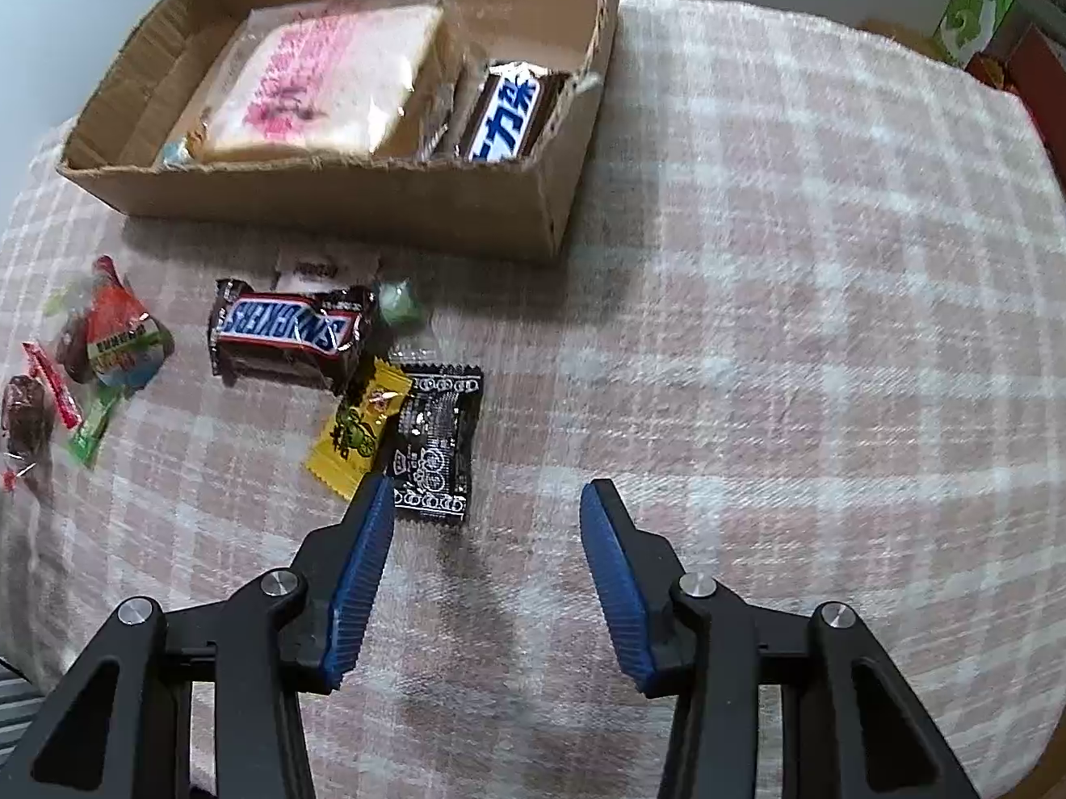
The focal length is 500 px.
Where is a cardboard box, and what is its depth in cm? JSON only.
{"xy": [334, 192], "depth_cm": 14.1}
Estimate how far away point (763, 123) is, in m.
0.168
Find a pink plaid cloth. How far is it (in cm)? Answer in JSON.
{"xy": [803, 305], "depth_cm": 14.9}
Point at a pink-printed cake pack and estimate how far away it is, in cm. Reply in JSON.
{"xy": [326, 83], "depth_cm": 16.3}
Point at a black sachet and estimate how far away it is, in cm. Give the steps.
Pixel: (435, 454)
Opposite edges: (417, 518), (436, 364)
Size in pixels = sqrt((436 - 417)^2 + (518 - 364)^2) = 155 px
Actual size: about 5.1 cm
Distance from the camera = focal length * actual size / size in pixels = 500 * 5.1 / 155 = 16.5 cm
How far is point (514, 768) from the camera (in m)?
0.127
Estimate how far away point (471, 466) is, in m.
0.159
